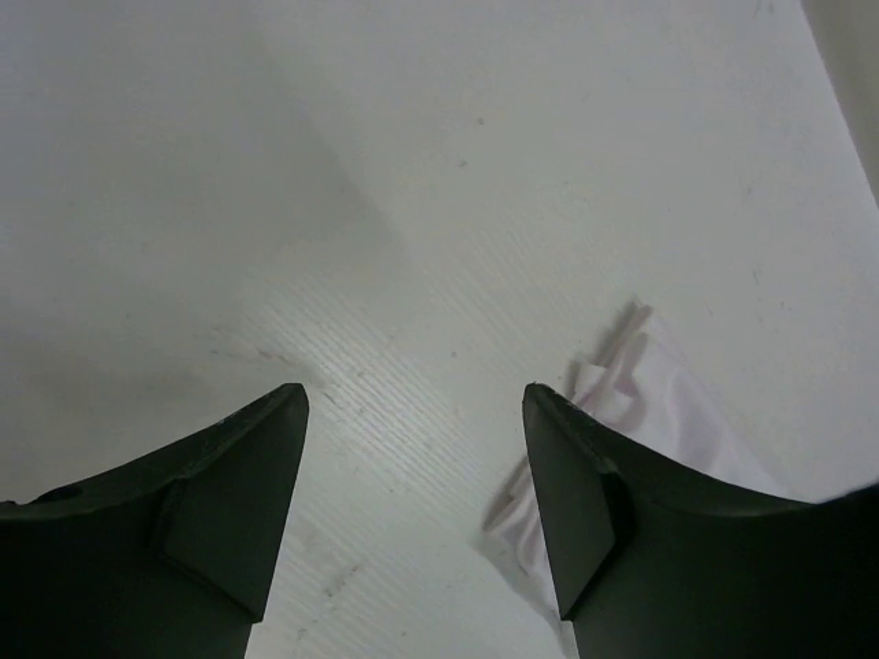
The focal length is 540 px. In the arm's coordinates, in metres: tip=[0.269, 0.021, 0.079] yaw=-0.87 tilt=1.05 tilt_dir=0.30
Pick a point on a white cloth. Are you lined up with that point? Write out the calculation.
White cloth: pixel (642, 391)
Going straight down, the gripper lands at: (318, 387)
Error right in the image ≈ 0.163 m
Error up in the image ≈ -0.007 m
Image right, in the arm's axes = (cos(yaw), sin(yaw)) = (cos(-0.87), sin(-0.87)) = (0.645, -0.764)
Image up, in the arm's axes = (-sin(yaw), cos(yaw)) = (0.764, 0.645)
Move = error right × image right + error up × image up = 0.163 × (0.645, -0.764) + (-0.007) × (0.764, 0.645) = (0.100, -0.129) m
Goal = tip + move = (0.269, 0.021) + (0.100, -0.129) = (0.369, -0.108) m
Length of the move = √(0.100² + (-0.129)²) = 0.163 m
Lined up (within 0.02 m)? 0.163 ≥ 0.02, so no
